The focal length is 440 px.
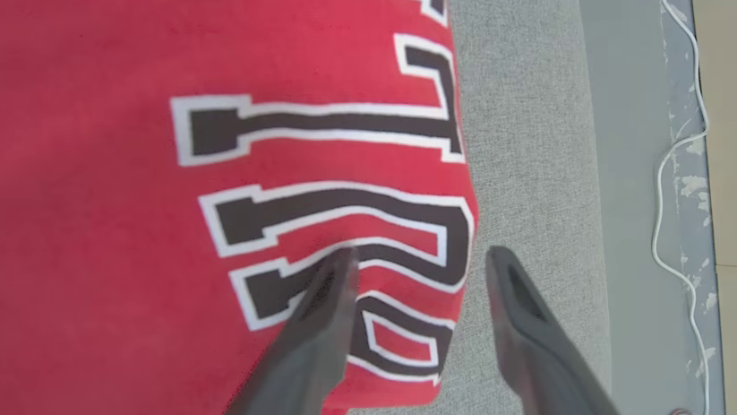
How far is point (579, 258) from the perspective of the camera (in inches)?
9.85

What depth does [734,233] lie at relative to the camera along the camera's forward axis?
952 mm

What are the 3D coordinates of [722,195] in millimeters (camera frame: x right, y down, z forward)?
(873, -30, 972)

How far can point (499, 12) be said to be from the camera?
221mm

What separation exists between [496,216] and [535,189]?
3.2cm

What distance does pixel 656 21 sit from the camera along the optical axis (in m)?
0.936

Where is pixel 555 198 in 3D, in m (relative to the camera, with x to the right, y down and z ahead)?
(0.107, -0.005, 0.242)

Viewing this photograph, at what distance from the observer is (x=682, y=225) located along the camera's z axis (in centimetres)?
96.5

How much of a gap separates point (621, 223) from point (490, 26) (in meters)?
0.861

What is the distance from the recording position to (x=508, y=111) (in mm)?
225

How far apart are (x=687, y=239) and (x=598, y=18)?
569 mm

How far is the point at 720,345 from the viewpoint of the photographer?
1010 mm

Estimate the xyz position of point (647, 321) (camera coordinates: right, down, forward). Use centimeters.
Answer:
(64.5, 26.6, 94.0)

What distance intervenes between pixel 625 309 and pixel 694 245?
0.888 ft

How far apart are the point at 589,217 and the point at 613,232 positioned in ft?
2.485

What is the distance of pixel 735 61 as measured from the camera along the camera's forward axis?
3.003 ft

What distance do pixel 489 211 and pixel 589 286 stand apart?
0.092 meters

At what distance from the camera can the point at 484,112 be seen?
21.6cm
